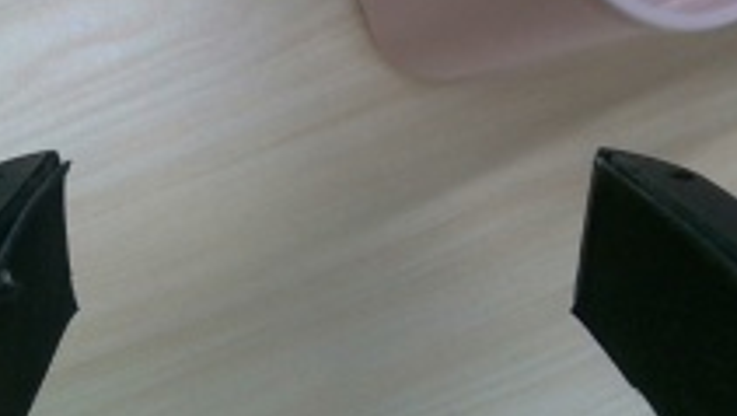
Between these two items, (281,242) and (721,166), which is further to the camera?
(721,166)

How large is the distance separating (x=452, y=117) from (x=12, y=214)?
0.20m

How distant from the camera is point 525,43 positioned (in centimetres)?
18.1

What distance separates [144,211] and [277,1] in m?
0.08

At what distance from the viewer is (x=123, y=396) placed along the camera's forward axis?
23.9 cm

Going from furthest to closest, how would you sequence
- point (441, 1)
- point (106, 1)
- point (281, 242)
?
point (281, 242)
point (106, 1)
point (441, 1)

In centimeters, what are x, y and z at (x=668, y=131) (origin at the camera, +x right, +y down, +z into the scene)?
(10.8, -2.9, 29.4)

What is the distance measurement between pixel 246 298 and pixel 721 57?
19.7 centimetres

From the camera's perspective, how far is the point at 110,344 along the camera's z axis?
23.7cm

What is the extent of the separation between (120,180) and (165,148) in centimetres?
1.8

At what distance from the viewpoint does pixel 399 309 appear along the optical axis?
0.873ft

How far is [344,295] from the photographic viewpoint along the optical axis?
0.26m

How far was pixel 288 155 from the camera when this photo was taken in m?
0.25

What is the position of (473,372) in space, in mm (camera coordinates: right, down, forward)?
(35, 56, 276)

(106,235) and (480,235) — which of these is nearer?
(106,235)

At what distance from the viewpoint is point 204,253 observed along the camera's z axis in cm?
24.4

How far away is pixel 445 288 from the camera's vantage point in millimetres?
271

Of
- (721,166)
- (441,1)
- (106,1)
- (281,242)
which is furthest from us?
(721,166)

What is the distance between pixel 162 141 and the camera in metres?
0.24

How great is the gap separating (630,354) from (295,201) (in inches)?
6.45

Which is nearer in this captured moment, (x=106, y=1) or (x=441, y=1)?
(x=441, y=1)

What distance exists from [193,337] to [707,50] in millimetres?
213

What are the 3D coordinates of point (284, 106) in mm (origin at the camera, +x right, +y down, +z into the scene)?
(-28, -34, 249)
